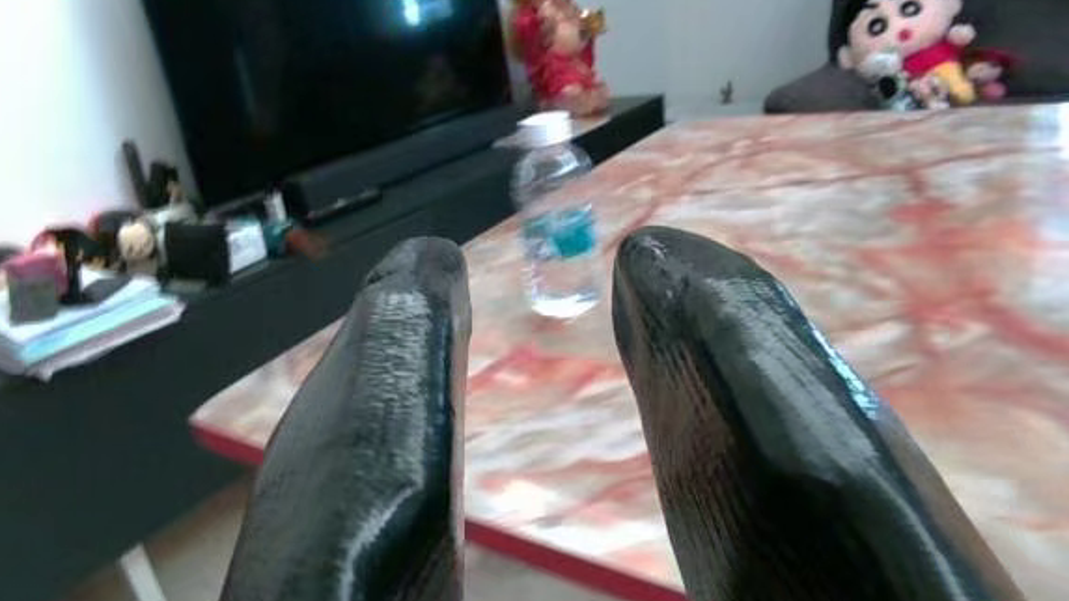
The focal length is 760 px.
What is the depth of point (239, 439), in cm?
44.5
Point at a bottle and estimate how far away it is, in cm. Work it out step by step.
Position in the image: (560, 254)
Endpoints: (546, 112), (564, 318)
Span in the image = sqrt((564 - 546)^2 + (318 - 112)^2) = 207 px
True span ≈ 13.8 cm
Distance from the camera = focal length * true span / span in the image = 760 * 13.8 / 207 = 50.7 cm
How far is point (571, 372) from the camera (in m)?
0.453
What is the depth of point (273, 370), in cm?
52.6
